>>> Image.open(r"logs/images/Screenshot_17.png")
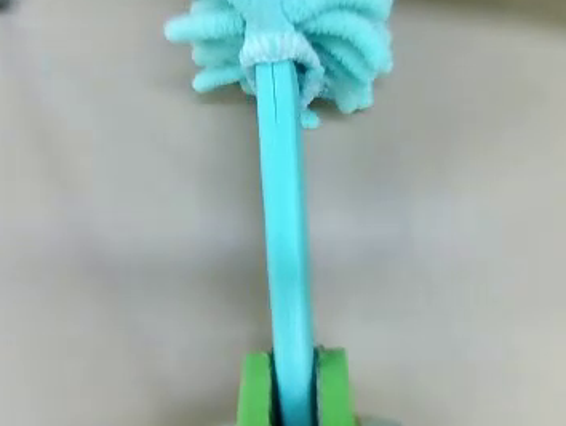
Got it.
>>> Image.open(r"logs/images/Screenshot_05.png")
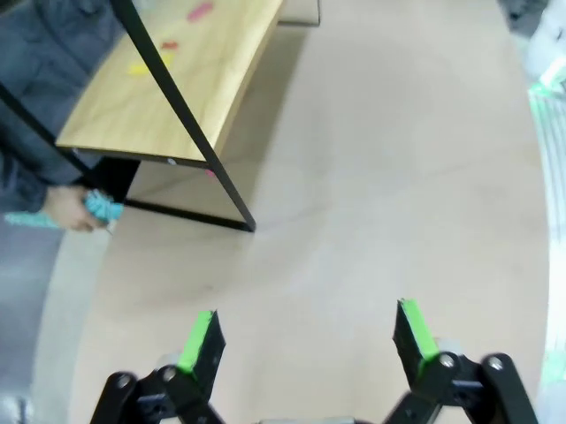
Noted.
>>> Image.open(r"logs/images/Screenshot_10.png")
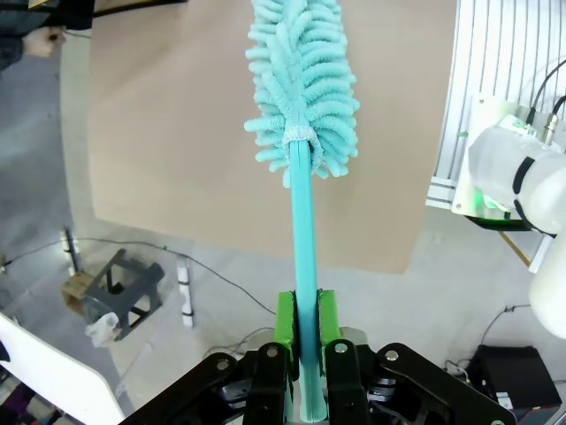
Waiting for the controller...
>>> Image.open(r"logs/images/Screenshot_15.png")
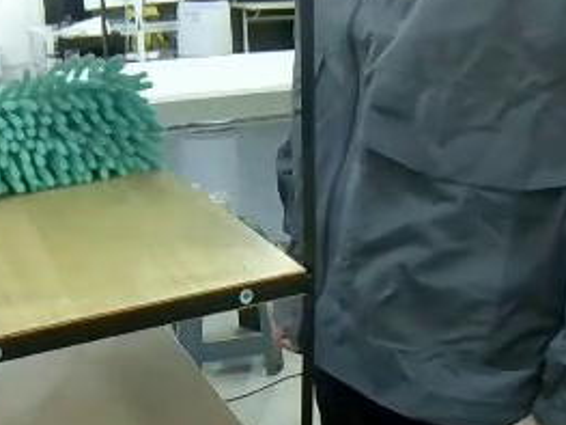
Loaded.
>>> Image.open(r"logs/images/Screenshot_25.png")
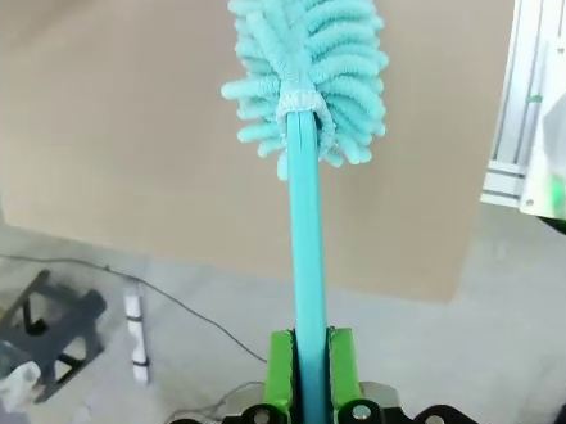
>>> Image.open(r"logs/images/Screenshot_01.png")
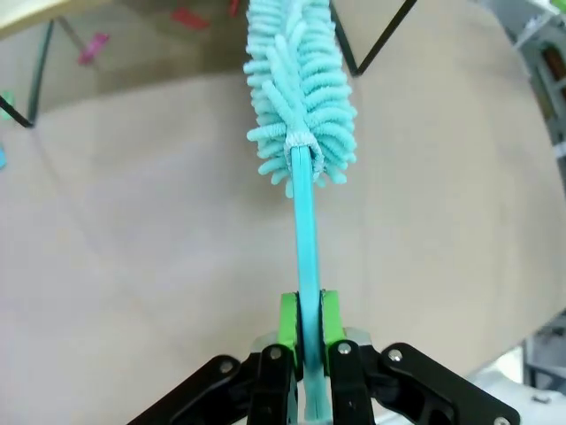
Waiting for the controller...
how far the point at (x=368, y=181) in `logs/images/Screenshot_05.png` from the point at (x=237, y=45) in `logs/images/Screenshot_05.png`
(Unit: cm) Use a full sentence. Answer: The estimated distance from the point at (x=237, y=45) in `logs/images/Screenshot_05.png` to the point at (x=368, y=181) in `logs/images/Screenshot_05.png` is 22.4 cm.
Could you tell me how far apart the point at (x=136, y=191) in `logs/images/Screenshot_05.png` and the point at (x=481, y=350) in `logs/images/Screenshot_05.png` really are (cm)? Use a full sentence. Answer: Taking depth into account, the point at (x=136, y=191) in `logs/images/Screenshot_05.png` and the point at (x=481, y=350) in `logs/images/Screenshot_05.png` are 50.0 cm apart.
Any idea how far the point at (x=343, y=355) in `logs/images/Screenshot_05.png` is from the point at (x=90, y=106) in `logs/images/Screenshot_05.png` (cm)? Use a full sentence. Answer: A straight line from the point at (x=343, y=355) in `logs/images/Screenshot_05.png` to the point at (x=90, y=106) in `logs/images/Screenshot_05.png` would be 38.3 cm long.
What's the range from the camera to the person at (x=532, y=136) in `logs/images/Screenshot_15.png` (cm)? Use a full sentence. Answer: The person at (x=532, y=136) in `logs/images/Screenshot_15.png` appears at a camera distance of 51.5 cm.
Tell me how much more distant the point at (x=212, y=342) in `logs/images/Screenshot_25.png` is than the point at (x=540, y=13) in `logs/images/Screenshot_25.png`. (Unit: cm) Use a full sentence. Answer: From the camera, the point at (x=212, y=342) in `logs/images/Screenshot_25.png` is more distant than the point at (x=540, y=13) in `logs/images/Screenshot_25.png` by 122.7 cm.
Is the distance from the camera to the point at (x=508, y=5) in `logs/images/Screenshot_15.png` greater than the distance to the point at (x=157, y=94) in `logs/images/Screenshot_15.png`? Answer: No.
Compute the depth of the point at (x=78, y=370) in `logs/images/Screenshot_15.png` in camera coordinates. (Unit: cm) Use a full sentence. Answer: Looking through the camera, the point at (x=78, y=370) in `logs/images/Screenshot_15.png` is about 62.1 cm away.
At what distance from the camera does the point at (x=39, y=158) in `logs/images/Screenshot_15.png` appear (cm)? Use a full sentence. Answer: The camera sees the point at (x=39, y=158) in `logs/images/Screenshot_15.png` at a depth of 55.3 cm.
